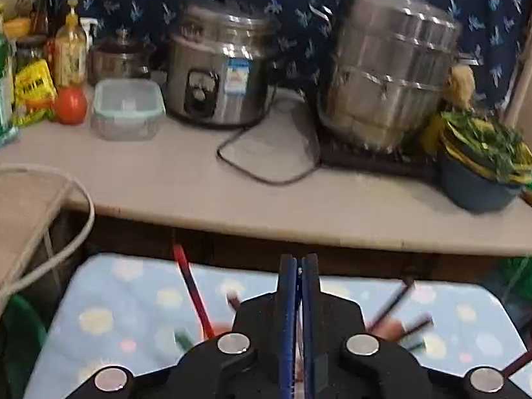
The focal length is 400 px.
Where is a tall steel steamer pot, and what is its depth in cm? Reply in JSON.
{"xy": [392, 72], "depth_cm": 74.3}
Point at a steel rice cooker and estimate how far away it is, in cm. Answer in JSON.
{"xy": [220, 72], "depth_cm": 78.9}
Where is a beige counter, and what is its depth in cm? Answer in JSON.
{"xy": [362, 194], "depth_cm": 77.3}
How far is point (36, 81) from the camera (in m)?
0.744
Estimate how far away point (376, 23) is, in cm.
71.5
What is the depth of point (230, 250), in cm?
73.6
